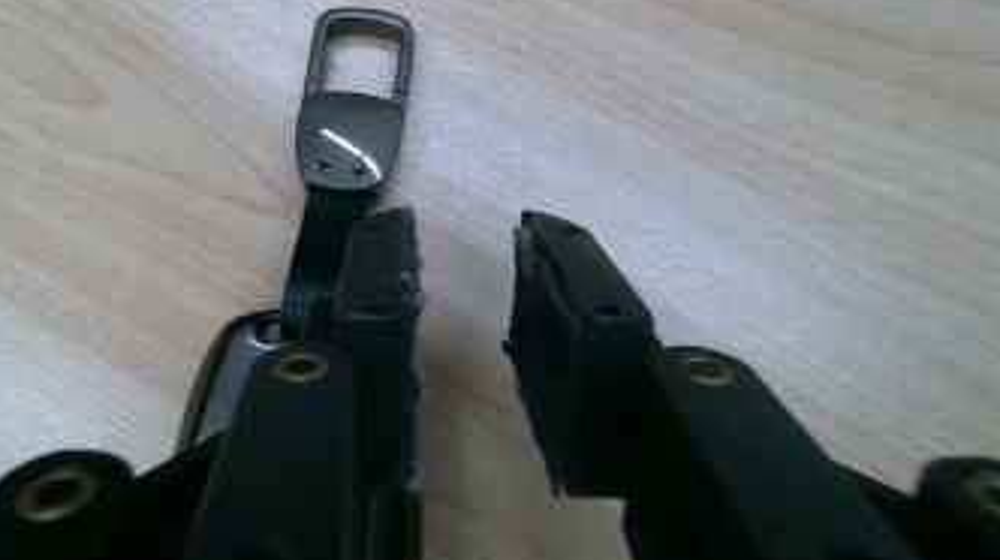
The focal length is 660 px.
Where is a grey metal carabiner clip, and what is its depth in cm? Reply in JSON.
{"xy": [347, 121], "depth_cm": 12.8}
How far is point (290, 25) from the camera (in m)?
0.142
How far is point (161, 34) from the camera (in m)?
0.141
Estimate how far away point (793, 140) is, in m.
0.139
